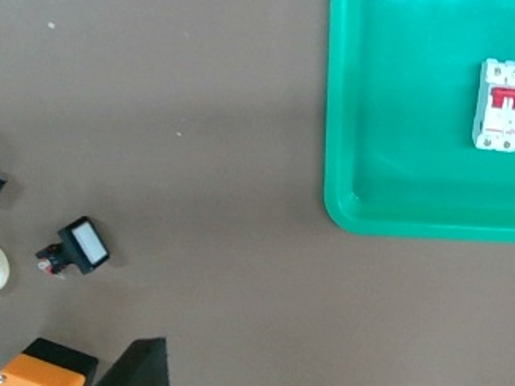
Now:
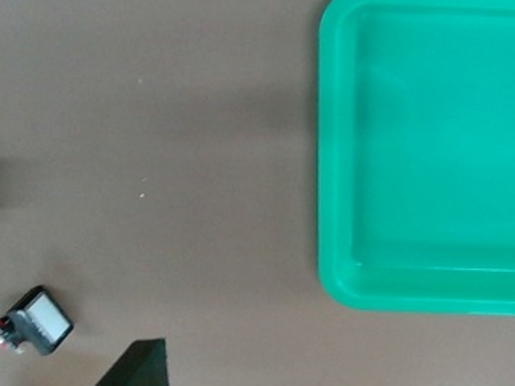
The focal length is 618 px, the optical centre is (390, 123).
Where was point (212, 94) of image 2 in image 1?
[242, 45]
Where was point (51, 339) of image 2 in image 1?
[92, 259]
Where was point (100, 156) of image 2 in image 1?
[148, 98]
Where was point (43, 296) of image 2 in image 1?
[87, 224]
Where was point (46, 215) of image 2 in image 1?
[97, 151]
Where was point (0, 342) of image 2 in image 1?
[47, 265]
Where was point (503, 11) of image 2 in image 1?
out of view
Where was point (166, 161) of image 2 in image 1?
[201, 103]
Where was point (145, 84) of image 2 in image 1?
[189, 37]
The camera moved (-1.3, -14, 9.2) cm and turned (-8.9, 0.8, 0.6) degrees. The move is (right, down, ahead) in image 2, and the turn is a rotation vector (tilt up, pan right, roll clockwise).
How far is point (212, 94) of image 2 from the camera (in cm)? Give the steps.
Same point in image 1: (242, 45)
Lens distortion: small
Without the rotation = (242, 45) rotated by (8.9, -0.8, -0.6) degrees = (227, -54)
Shift in y = -54 - 94 = -148 px
Pixels from centre = -54 - 123 = -177 px
Depth = (focal length * move down - pixels from centre * move ahead) / shift = (618 * (-14) - (-177) * 9.2) / (-148) = (-8652 - (-1628.4)) / (-148) = -7023.6 / (-148) = 47.5 cm
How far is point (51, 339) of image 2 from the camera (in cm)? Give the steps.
Same point in image 1: (92, 259)
Lens distortion: small
Without the rotation = (92, 259) rotated by (8.9, -0.8, -0.6) degrees = (89, 165)
Shift in y = 165 - 339 = -174 px
Pixels from centre = 165 - 123 = 42 px
Depth = (focal length * move down - pixels from centre * move ahead) / shift = (618 * (-14) - 42 * 9.2) / (-174) = (-8652 - 386.4) / (-174) = -9038.4 / (-174) = 51.9 cm
